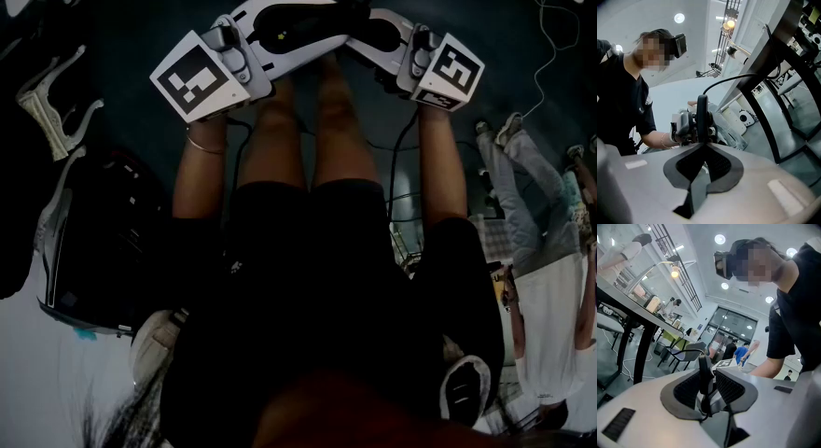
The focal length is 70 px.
Q: Compute the depth of the point at <711, 302> in camera coordinates. Give it in meters. No need to be exact.
A: 5.6
Q: Compute the depth of the point at <727, 308> in camera coordinates. Give it in meters. No need to be exact.
A: 5.3
Q: Compute the depth of the point at <686, 314> in camera coordinates. Give it in meters. No need to be exact.
A: 5.5
Q: Compute the depth of the point at <717, 358> in camera coordinates. Give it in meters. No need to be exact.
A: 4.5
Q: Compute the depth of the point at <730, 287> in camera coordinates. Give it in meters. No need to be exact.
A: 4.2
Q: Compute the depth of the point at <696, 326> in camera coordinates. Give it in meters. No need to be exact.
A: 5.1
Q: how far is the point at <670, 370> from the point at <730, 287> in real life
Give it in meters. No need to be exact.
A: 5.7
Q: What's the z-distance of the point at <670, 370> from the camera? Give it in meters. No need to be exact.
A: 1.2
